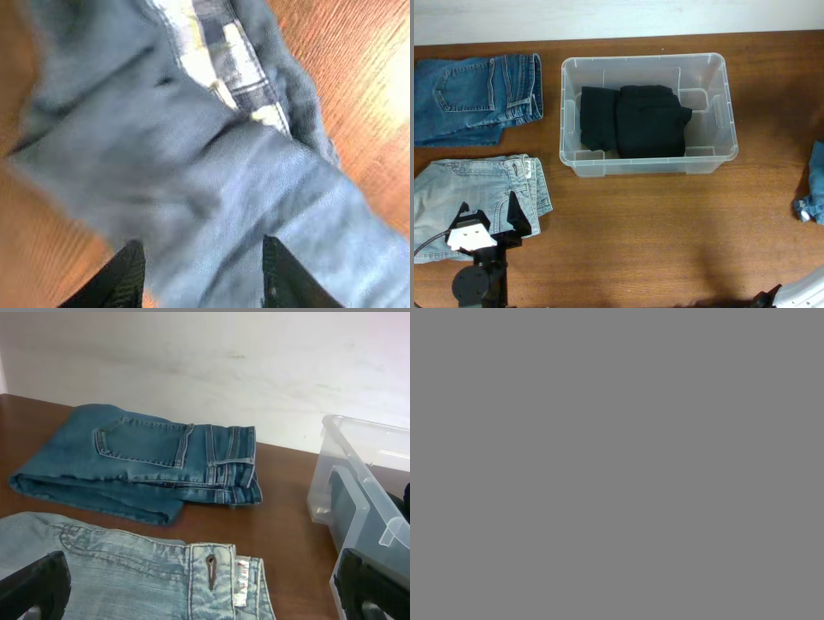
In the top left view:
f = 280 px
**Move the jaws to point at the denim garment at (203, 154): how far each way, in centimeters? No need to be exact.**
right 0, then up 2

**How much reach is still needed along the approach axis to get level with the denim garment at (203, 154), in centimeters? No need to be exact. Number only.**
3

